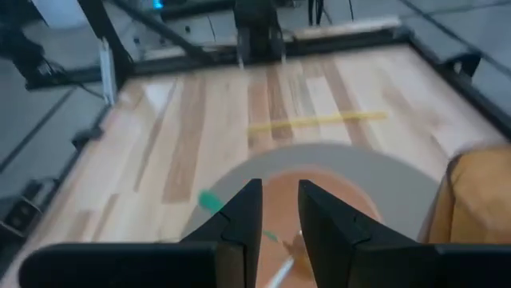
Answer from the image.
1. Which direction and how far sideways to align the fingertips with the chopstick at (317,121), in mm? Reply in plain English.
To line the gripper up with the chopstick at (317,121), it needs to move 98 mm right.
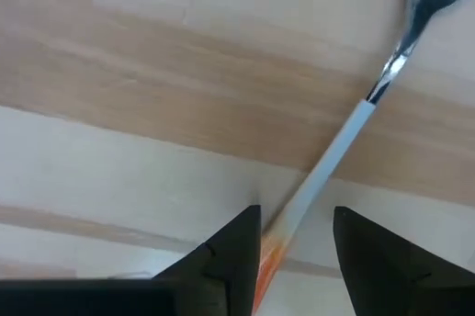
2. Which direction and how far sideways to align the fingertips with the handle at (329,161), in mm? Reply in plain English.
To line the gripper up with the handle at (329,161), it needs to move 12 mm right.
